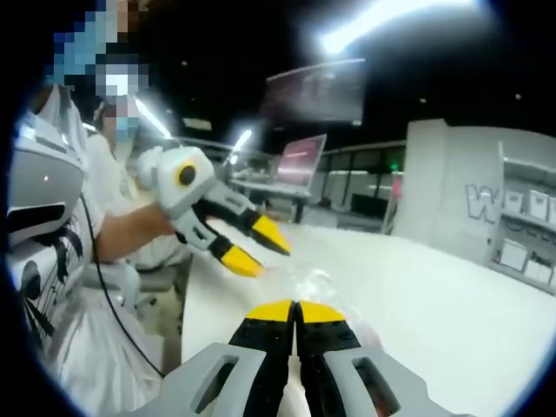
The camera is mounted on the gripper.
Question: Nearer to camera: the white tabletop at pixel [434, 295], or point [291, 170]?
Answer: The white tabletop at pixel [434, 295].

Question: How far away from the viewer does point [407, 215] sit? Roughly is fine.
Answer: It's roughly 2634 millimetres from the lens.

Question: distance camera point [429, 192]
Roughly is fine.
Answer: The depth is 2324 millimetres.

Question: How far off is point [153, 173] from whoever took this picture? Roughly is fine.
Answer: It's 155 millimetres away.

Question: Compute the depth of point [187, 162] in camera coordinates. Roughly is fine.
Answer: Close to 163 millimetres.

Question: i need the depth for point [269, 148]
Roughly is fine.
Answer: 4820 millimetres or so.

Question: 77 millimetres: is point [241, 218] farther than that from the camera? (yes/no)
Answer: yes

